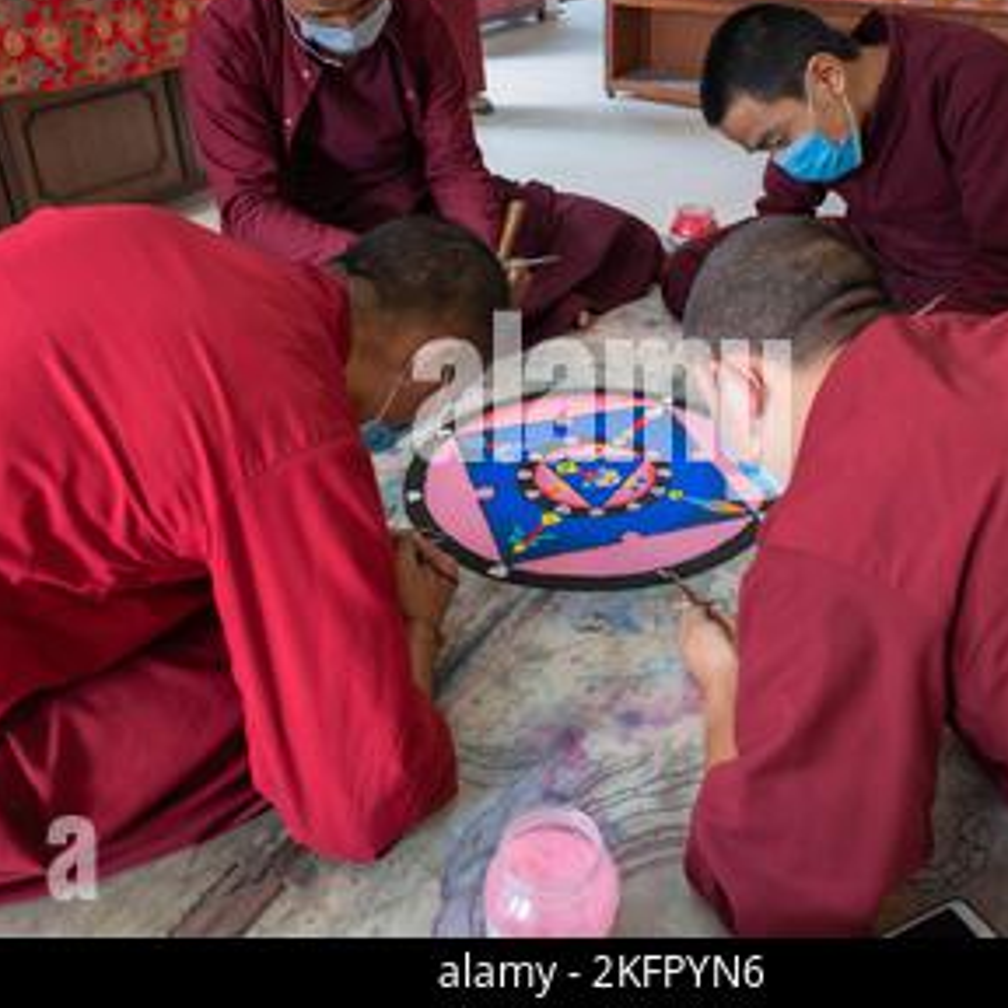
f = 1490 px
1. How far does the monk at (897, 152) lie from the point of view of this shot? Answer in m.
2.46 m.
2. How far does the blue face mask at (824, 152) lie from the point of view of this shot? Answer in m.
2.43 m.
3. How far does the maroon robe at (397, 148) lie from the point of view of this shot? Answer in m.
2.75 m.
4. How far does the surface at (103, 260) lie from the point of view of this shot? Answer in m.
1.59 m.
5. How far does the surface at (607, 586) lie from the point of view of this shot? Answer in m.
2.00 m.
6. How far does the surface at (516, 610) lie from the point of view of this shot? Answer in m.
1.99 m.
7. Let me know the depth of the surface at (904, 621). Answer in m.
1.39 m.
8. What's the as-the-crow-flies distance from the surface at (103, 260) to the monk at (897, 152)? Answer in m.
1.38 m.
